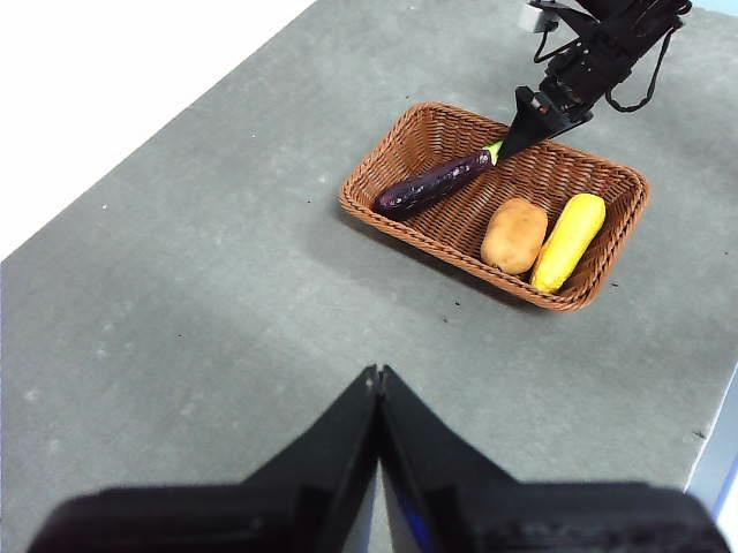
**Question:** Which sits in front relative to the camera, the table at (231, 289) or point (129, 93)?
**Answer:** the table at (231, 289)

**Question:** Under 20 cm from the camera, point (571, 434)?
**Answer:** no

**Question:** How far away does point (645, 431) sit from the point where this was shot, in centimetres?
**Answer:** 47.4 cm

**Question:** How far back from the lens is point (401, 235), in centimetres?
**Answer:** 57.2 cm

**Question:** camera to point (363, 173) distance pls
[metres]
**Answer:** 0.611 m

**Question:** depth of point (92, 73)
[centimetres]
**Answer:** 66.7 cm

